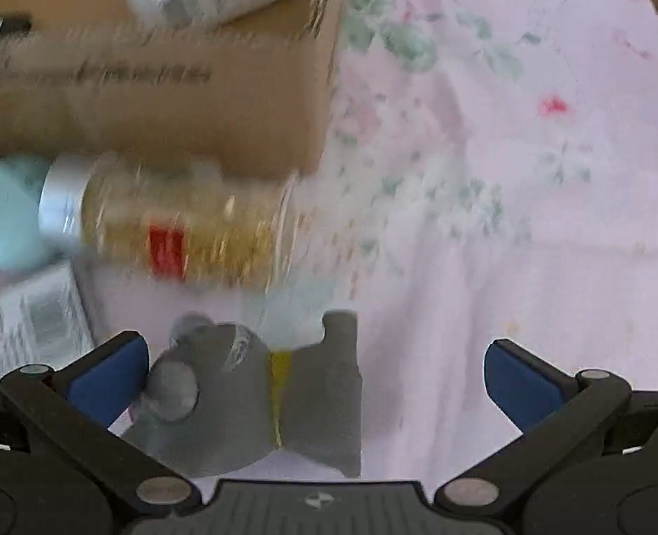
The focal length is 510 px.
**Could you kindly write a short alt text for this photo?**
Gripper over a floral cloth with assorted items

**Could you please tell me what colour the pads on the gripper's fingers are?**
The pads on the gripper's fingers are dark blue.

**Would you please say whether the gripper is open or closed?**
The gripper is open, with its two fingers spread wide apart.

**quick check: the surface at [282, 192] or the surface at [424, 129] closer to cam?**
The surface at [282, 192]

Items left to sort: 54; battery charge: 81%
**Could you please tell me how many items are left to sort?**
There are 54 items left to sort.

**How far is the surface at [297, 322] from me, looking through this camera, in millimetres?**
192 mm

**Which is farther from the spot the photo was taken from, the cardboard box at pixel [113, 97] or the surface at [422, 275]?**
The surface at [422, 275]

